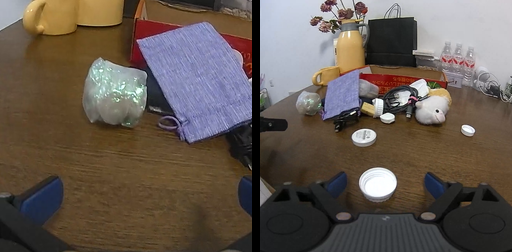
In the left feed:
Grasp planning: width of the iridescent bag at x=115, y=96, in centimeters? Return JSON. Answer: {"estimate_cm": 5.8}
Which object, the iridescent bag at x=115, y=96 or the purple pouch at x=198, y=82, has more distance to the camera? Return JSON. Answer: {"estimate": "purple pouch"}
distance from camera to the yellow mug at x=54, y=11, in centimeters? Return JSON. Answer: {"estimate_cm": 46.6}
